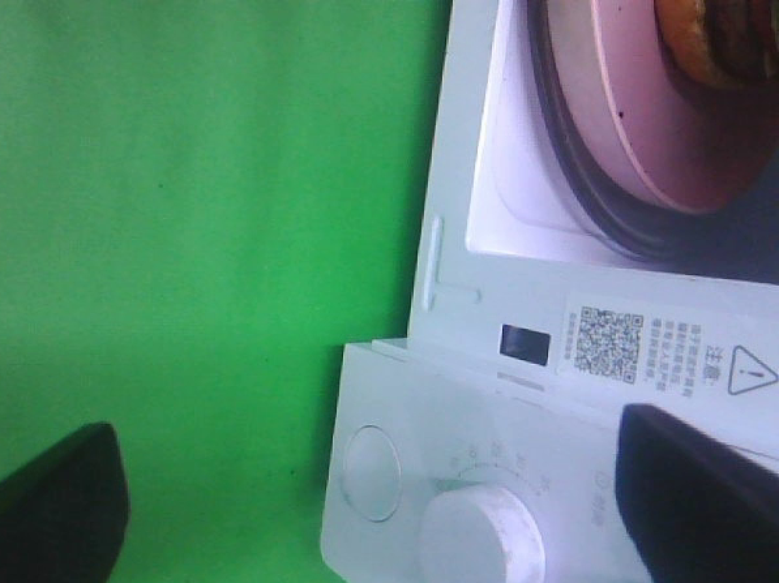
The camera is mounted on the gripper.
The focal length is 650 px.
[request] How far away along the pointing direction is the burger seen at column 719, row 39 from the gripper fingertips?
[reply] Around 20.7 cm.
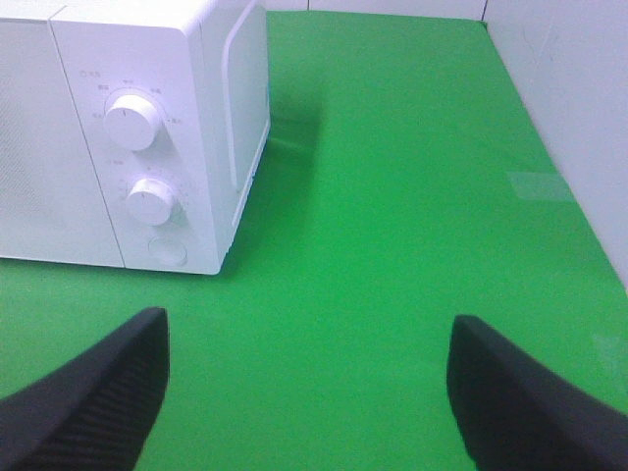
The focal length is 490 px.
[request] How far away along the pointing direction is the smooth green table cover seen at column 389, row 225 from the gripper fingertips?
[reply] Around 41.0 cm.
